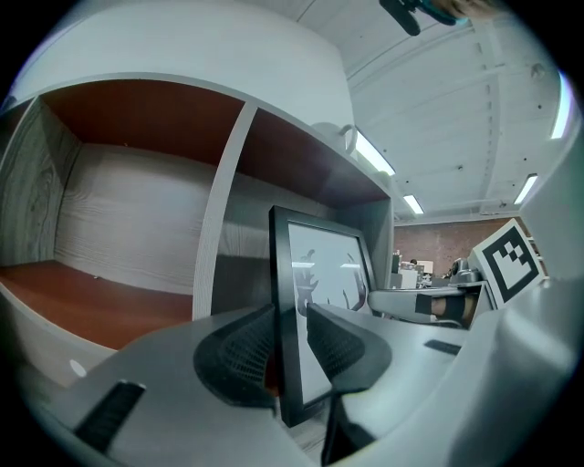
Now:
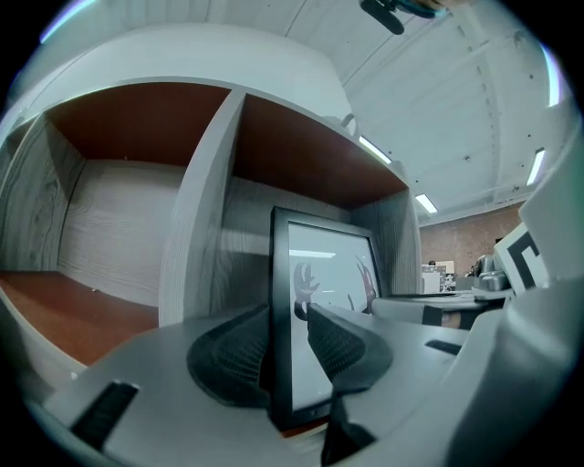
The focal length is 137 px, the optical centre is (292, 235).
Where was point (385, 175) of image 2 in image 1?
[371, 186]
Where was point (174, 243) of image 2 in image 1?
[206, 245]
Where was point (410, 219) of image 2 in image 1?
[386, 225]
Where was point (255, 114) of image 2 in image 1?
[262, 124]
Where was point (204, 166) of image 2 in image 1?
[226, 184]
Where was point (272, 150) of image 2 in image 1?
[274, 155]
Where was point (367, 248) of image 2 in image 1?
moved
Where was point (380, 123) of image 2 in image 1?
[380, 121]
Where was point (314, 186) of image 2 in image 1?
[307, 187]
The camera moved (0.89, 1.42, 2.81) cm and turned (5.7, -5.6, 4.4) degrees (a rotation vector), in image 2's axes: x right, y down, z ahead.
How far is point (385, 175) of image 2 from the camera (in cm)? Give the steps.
In image 1: (371, 186)
Lens distortion: too large to triangulate
Depth by eye ≈ 16.4 cm
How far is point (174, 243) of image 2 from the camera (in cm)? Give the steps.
In image 1: (206, 245)
Lens distortion: too large to triangulate
Depth by eye ≈ 5.0 cm
